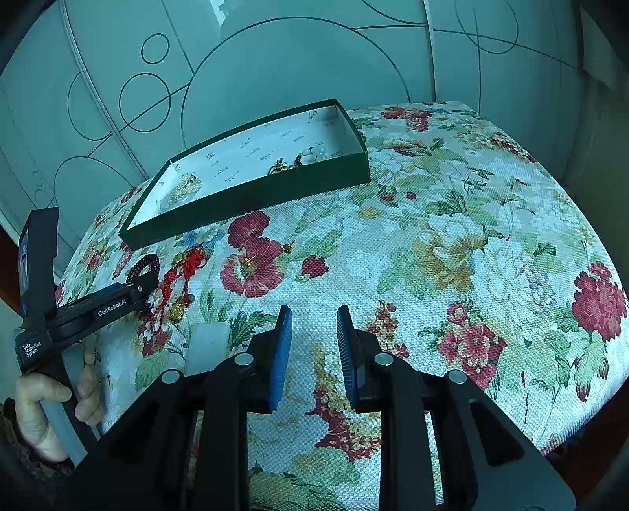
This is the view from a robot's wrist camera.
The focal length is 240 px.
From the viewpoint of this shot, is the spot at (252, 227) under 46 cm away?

Yes.

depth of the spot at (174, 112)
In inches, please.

15.4 in.

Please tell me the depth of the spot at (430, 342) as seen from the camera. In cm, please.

12.7 cm.

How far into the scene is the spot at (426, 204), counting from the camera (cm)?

19.7 cm.

